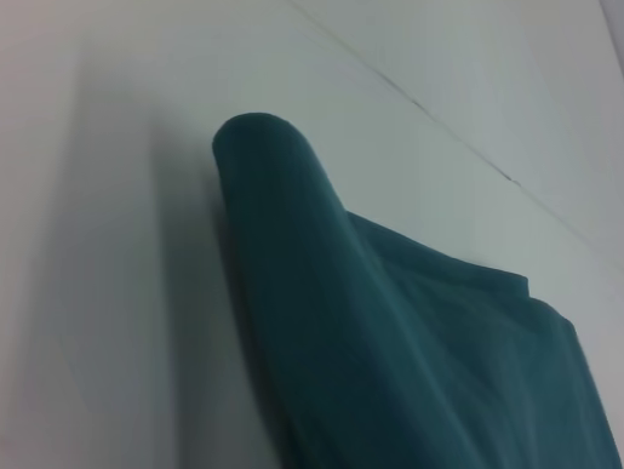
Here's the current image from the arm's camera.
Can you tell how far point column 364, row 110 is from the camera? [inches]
15.1

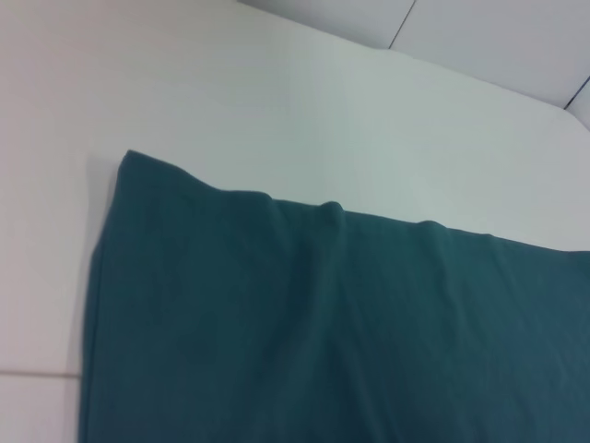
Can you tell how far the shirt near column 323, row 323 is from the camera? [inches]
14.8

